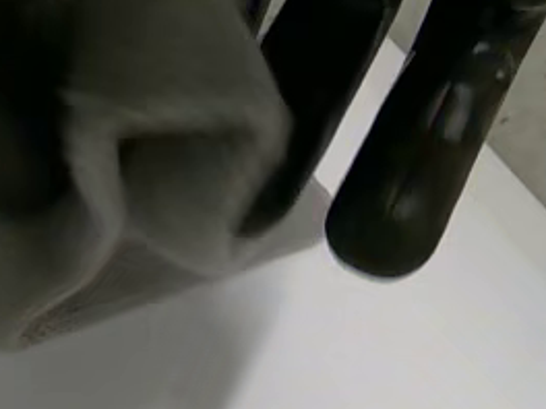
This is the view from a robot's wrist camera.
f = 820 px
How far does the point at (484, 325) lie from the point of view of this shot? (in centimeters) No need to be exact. Roughly 36 centimeters.
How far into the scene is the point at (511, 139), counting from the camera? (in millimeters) Roughly 582 millimeters.
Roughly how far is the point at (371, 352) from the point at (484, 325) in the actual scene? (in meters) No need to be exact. Roughly 0.11 meters.
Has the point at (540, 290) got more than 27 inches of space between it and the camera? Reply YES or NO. NO.
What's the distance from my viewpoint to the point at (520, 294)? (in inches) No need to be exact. Roughly 17 inches.
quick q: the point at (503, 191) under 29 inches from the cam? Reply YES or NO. YES.
